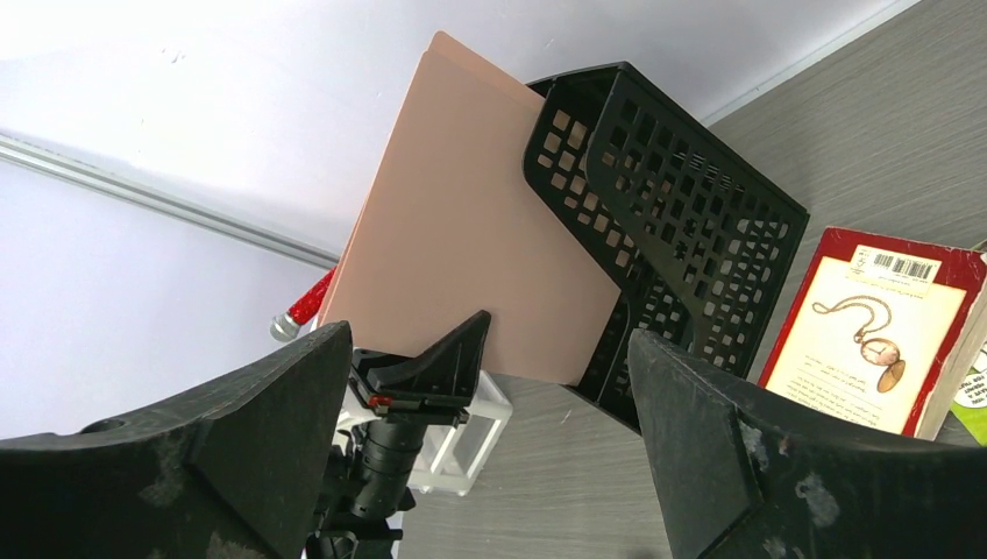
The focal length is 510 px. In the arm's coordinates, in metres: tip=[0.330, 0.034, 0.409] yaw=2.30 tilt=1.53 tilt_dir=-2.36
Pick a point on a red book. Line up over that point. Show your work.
Red book: at (882, 337)
Spot straight below the gripper: (946, 511)
Gap right in the image ≈ 0.023 m, after correcting for the viewing angle (in raw pixels, the point is left of the landing spot)
Gap up in the image ≈ 0.111 m
Image right, in the arm's axes = (cos(yaw), sin(yaw)) = (cos(2.30), sin(2.30)) = (-0.666, 0.746)
Image up, in the arm's axes = (-sin(yaw), cos(yaw)) = (-0.746, -0.666)
Move = gap right × image right + gap up × image up = 0.023 × (-0.666, 0.746) + 0.111 × (-0.746, -0.666) = (-0.098, -0.057) m
Target = tip + move = (0.330, 0.034) + (-0.098, -0.057) = (0.232, -0.023) m
Length of the move = √((-0.098)² + (-0.057)²) = 0.113 m
Already lined up (within 0.02 m)? 0.113 ≥ 0.02, so no
